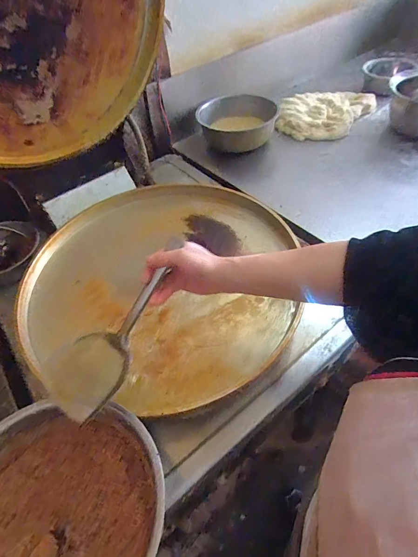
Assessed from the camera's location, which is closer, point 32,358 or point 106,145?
point 32,358

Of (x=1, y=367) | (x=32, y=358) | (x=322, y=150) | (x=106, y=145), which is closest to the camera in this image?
(x=32, y=358)

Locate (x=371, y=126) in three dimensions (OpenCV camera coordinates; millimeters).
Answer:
(542, -506, 1060)

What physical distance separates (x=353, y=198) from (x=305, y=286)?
2.228 ft

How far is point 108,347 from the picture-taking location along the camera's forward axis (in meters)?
0.44

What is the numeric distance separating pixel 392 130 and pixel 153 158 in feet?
2.38

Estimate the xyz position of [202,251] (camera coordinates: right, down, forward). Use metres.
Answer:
(-0.009, -0.035, 0.417)

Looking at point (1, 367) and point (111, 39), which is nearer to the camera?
point (1, 367)

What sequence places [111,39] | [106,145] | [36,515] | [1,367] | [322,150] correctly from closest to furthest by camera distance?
[36,515], [1,367], [111,39], [106,145], [322,150]

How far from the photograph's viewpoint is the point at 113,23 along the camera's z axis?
65.9cm

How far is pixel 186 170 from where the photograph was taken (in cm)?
99.3

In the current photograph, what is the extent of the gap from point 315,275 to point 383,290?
0.08m

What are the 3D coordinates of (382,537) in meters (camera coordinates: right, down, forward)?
(0.091, 0.136, 0.167)

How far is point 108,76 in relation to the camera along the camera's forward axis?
0.73 metres

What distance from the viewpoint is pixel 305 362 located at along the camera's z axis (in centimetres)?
57.9

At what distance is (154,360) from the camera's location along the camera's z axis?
53.4 centimetres

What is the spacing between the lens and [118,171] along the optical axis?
861 millimetres

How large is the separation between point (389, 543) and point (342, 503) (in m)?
0.04

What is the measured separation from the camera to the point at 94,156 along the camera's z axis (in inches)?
32.73

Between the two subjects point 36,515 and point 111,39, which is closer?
point 36,515

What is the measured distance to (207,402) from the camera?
0.46 metres

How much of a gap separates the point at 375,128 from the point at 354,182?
25.7 centimetres

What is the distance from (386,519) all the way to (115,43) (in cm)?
87.6
